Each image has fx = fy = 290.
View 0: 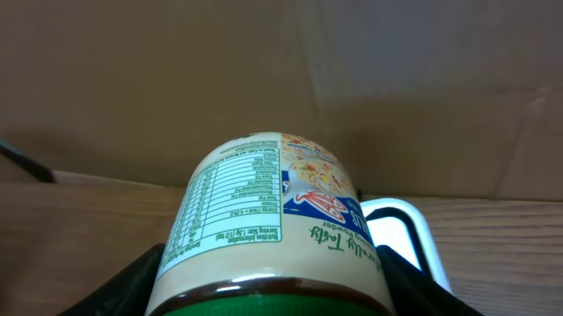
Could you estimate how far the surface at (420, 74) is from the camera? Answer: 19.0cm.
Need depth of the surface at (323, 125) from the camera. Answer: 25.2cm.
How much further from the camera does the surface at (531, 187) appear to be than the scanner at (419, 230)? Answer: 5.5cm.
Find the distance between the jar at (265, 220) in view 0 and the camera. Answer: 7.0cm.
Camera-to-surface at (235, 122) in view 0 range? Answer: 28.1cm.
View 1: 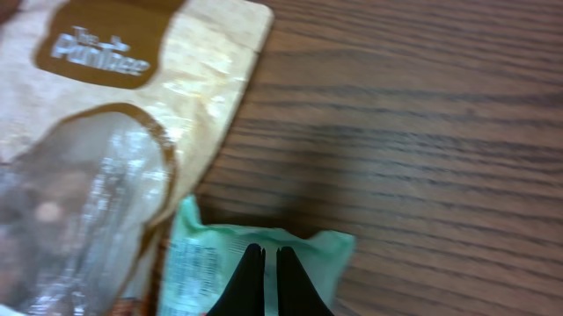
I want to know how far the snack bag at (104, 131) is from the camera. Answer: 13.2cm.
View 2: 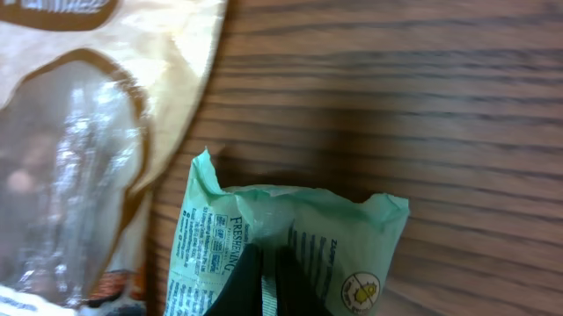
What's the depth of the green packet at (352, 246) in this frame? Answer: 8.7cm.
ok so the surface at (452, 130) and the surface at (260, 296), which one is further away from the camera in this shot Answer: The surface at (452, 130).
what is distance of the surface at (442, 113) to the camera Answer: 9.9cm.
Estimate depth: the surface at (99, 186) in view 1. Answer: 12.6cm.
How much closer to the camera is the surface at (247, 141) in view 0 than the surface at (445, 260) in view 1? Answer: 3.0cm.
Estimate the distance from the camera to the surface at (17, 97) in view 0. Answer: 36.0cm.
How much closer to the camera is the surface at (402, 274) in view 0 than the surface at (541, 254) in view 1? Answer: 5.0cm.
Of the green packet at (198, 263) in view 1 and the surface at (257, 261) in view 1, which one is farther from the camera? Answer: The green packet at (198, 263) in view 1.
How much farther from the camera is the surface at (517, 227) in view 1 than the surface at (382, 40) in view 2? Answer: 2.1cm.
